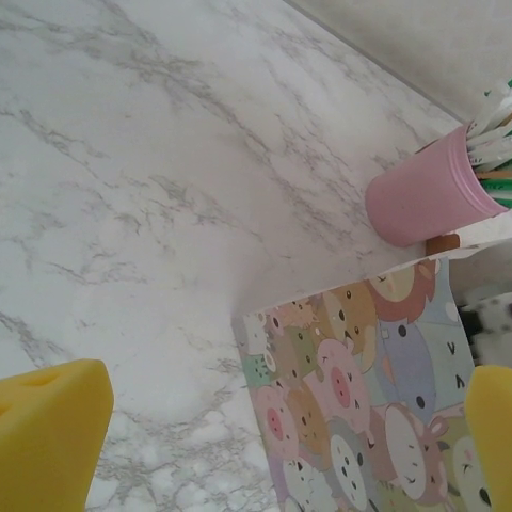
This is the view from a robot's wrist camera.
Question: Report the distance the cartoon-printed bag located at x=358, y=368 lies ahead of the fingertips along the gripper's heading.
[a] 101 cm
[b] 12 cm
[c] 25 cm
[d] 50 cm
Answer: b

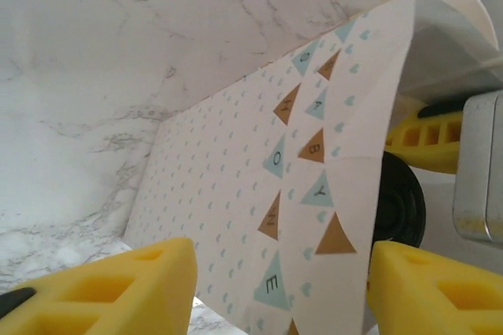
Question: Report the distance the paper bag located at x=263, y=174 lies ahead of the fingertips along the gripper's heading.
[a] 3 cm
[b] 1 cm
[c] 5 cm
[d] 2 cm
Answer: c

